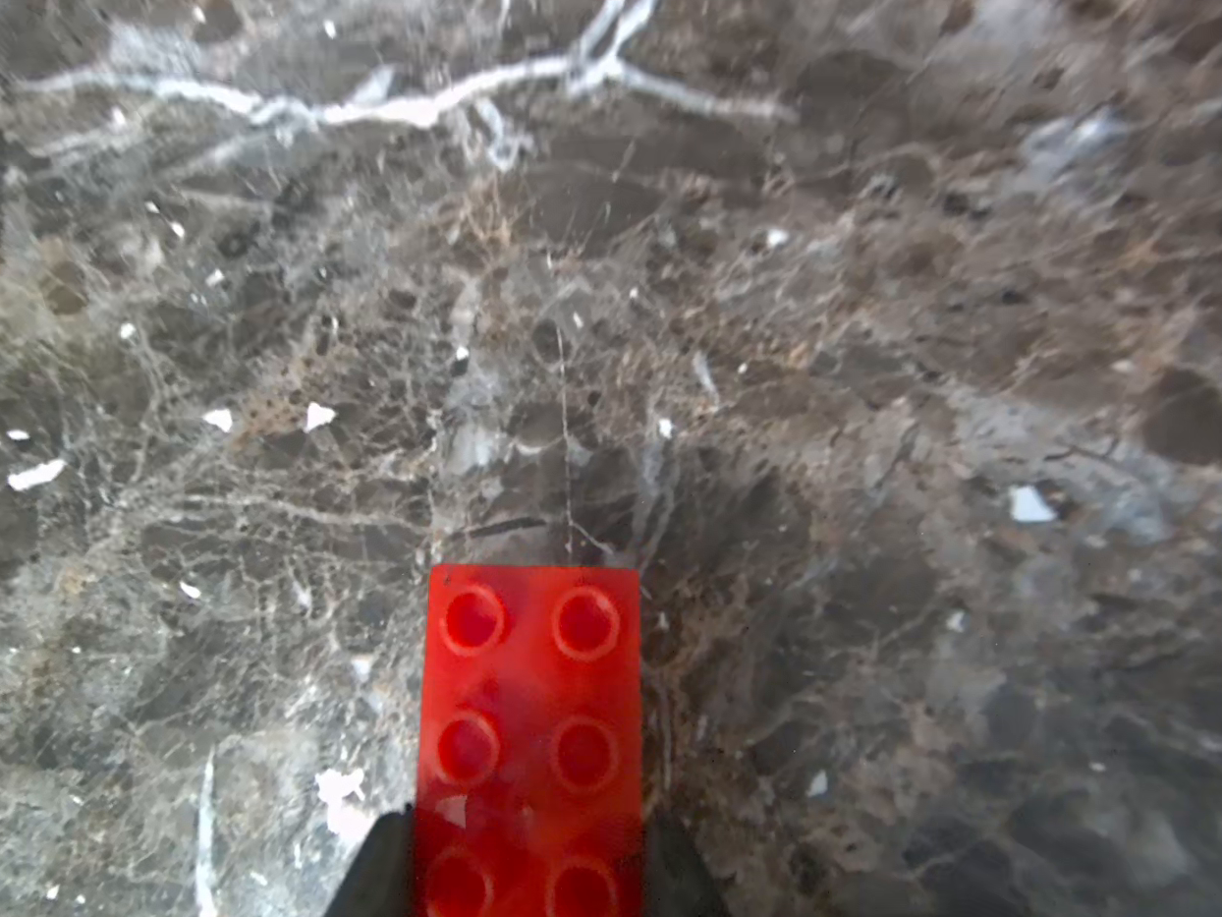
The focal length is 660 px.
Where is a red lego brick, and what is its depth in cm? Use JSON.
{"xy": [526, 844], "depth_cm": 8.6}
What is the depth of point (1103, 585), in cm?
11.8
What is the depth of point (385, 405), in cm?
15.9
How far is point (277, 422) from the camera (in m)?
0.17
